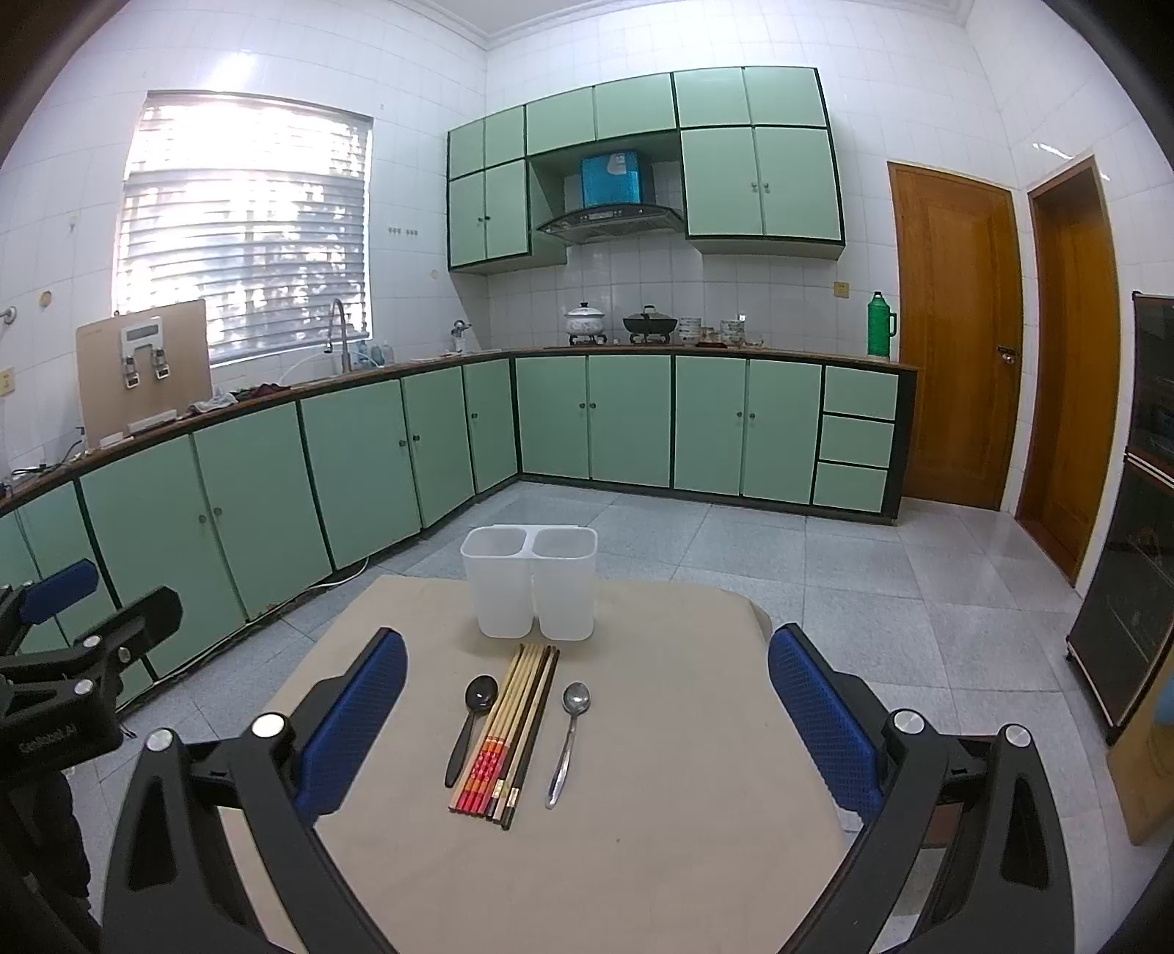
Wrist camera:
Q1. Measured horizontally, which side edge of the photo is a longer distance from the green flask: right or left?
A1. left

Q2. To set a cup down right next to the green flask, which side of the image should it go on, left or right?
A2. right

